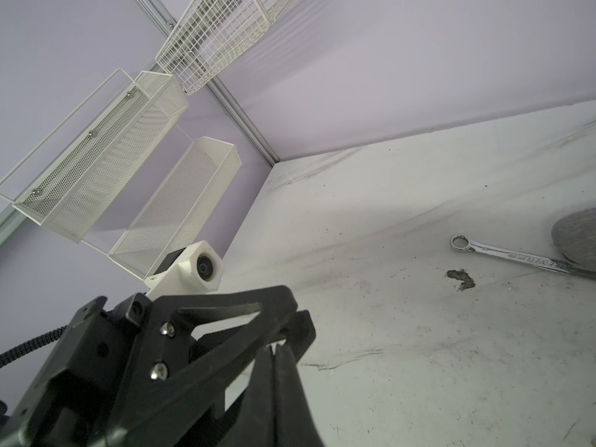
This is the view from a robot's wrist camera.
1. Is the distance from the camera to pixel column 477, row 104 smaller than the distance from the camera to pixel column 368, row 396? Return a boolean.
False
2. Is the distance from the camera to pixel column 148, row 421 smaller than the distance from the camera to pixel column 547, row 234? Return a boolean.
True
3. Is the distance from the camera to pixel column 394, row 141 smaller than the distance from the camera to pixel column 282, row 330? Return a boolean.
False
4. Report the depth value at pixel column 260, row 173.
805 millimetres.
